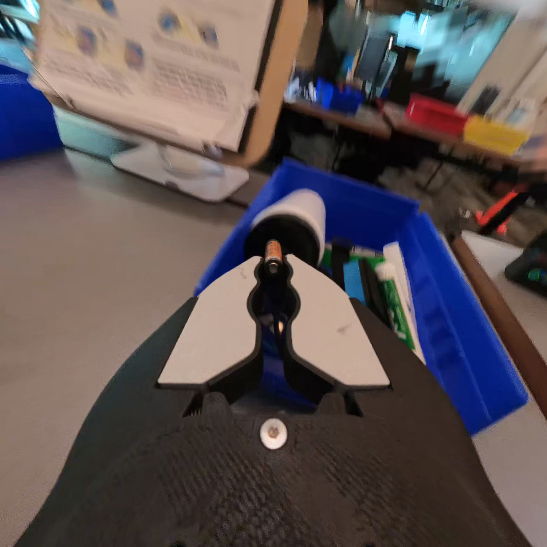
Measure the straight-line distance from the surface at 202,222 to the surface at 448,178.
466.6 centimetres
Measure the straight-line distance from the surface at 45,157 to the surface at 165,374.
52.8 centimetres
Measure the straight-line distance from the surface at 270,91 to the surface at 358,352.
34.8 centimetres
